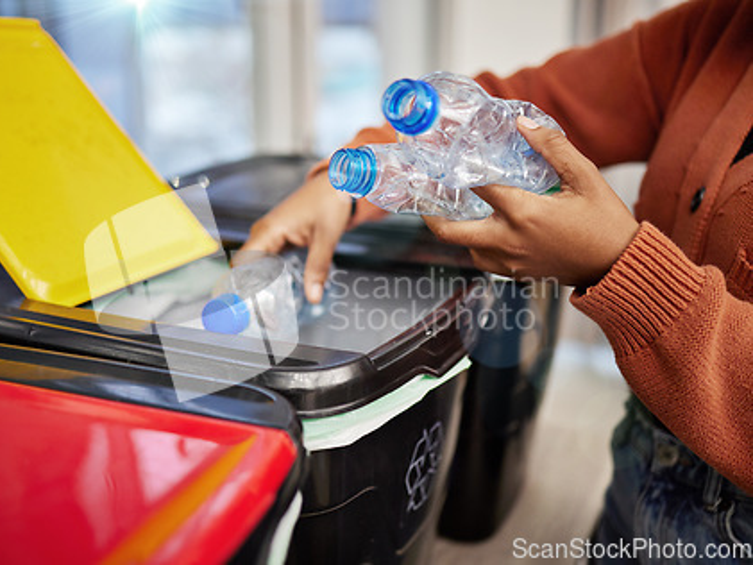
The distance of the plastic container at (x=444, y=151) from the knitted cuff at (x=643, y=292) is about 18.2 centimeters.
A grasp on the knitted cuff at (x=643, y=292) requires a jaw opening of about 8.3 centimeters.
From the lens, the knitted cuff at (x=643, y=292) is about 79.5 centimeters away.
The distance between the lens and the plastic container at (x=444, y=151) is 79.3 centimeters.
